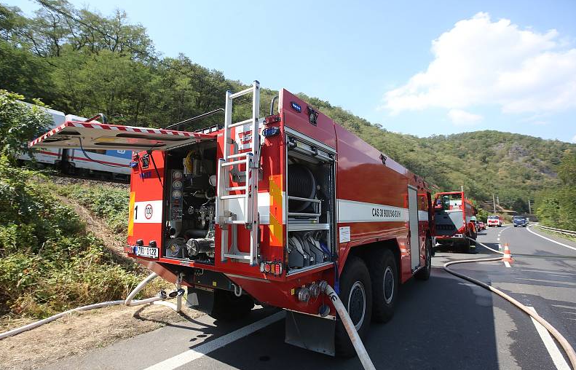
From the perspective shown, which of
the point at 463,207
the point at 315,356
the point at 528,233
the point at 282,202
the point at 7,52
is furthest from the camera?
the point at 528,233

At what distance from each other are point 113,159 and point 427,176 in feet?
245

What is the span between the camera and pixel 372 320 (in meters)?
5.03

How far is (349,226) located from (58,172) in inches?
650

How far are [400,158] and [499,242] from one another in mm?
51206

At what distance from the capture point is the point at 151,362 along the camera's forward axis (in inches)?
139

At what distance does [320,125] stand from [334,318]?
2190 mm

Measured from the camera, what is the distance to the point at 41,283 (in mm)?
5133

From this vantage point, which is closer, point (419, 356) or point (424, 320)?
point (419, 356)

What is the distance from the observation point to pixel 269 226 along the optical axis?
9.88 ft

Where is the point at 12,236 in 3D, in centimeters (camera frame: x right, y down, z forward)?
(-496, 92, 567)

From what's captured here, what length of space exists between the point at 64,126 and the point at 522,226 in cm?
6229

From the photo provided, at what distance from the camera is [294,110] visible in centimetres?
332

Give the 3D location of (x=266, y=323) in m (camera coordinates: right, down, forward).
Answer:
(-0.34, 2.15, 4.90)

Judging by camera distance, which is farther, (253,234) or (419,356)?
(419,356)

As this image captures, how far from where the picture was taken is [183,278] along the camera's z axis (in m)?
4.07

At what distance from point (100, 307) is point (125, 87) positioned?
23.8m

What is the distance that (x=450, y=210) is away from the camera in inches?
594

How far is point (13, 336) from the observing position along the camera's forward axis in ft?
13.2

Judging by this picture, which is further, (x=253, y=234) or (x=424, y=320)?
(x=424, y=320)

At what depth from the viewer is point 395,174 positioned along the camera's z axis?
6086mm

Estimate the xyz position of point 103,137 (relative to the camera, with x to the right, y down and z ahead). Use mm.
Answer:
(-1979, -510, 3378)

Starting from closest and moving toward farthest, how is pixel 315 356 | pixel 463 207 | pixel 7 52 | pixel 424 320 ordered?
1. pixel 315 356
2. pixel 424 320
3. pixel 463 207
4. pixel 7 52
